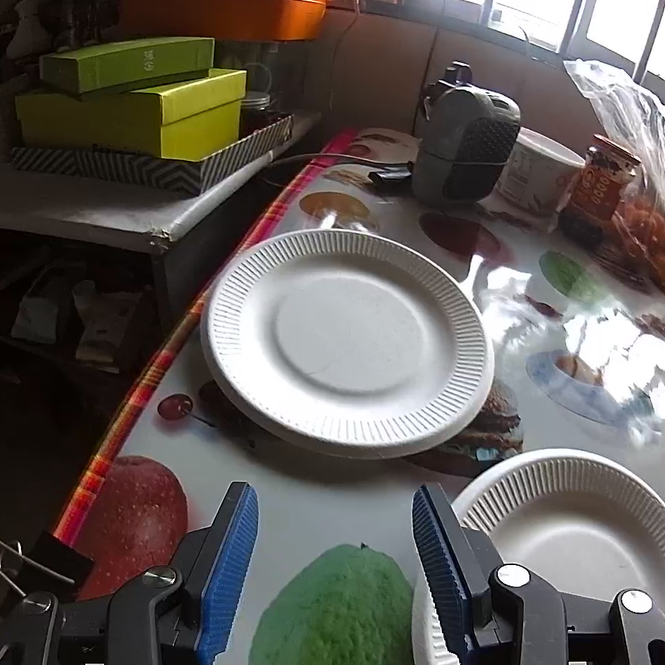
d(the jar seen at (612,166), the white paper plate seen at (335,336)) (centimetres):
39.3
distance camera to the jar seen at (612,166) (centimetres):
35.9
